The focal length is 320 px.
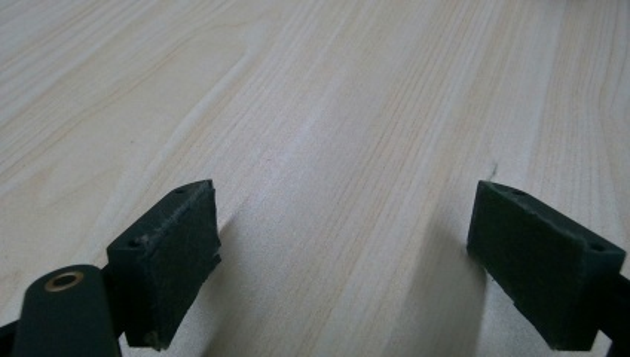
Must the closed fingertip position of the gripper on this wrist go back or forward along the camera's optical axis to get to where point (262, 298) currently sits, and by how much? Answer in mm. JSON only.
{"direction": "back", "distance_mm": 18}

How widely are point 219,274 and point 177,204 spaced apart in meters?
0.034

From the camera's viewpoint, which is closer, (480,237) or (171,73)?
(480,237)

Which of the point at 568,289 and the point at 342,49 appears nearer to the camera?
the point at 568,289

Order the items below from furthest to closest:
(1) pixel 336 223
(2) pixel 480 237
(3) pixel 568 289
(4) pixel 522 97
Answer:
(4) pixel 522 97, (1) pixel 336 223, (2) pixel 480 237, (3) pixel 568 289

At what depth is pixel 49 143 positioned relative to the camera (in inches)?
4.74

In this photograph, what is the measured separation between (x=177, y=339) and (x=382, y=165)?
0.277 ft

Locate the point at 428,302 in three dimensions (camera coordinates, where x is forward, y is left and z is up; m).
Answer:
(0.095, -0.033, -0.036)

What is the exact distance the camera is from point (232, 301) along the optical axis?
9.5 cm

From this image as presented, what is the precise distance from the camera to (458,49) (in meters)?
0.145

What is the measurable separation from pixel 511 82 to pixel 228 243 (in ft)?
0.430

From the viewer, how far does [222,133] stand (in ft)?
0.403

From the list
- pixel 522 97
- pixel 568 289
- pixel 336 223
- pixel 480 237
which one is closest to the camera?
pixel 568 289

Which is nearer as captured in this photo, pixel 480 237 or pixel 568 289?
pixel 568 289

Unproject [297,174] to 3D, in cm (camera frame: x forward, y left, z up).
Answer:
(11.5, 0.6, 0.1)

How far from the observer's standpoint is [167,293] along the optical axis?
0.065 m

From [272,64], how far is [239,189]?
0.061 m

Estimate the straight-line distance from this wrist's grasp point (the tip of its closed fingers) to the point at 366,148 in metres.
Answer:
0.022

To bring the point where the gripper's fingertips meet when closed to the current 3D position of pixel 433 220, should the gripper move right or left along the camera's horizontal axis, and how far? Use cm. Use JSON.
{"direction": "right", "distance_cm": 2.9}

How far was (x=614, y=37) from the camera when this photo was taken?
14.9cm

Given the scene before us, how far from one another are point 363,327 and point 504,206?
50 mm

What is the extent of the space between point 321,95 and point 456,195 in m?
0.064

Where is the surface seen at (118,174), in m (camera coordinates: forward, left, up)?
(0.114, 0.070, 0.001)

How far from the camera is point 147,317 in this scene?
62 millimetres

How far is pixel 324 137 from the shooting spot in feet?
0.401

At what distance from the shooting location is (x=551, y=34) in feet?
0.494

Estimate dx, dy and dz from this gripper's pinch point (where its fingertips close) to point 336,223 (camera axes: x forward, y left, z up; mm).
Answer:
(-7, 3, -7)
